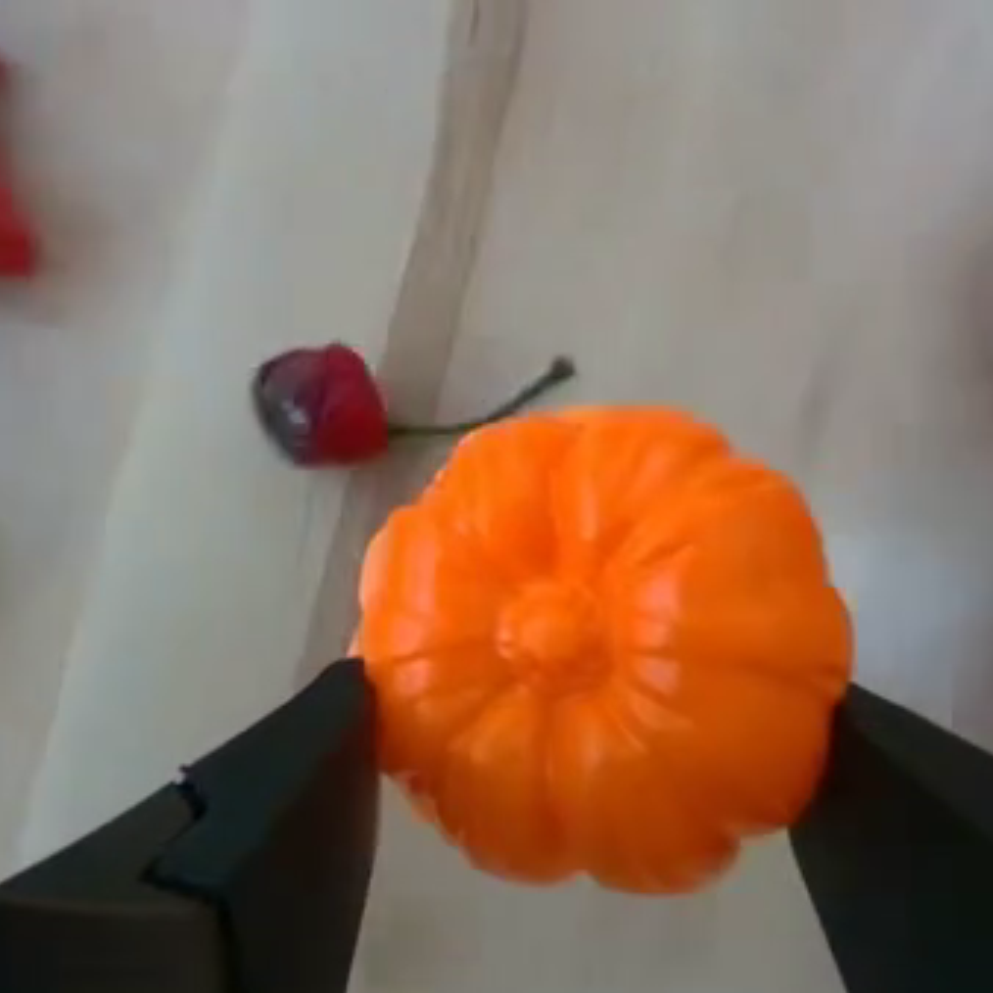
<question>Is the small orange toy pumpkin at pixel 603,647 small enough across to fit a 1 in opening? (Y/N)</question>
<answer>N</answer>
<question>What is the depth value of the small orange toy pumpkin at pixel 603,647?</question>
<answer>0.096 m</answer>
